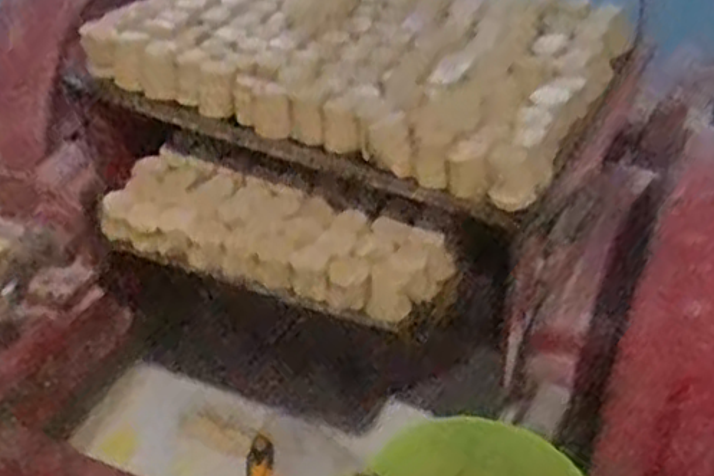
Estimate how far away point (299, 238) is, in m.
0.788
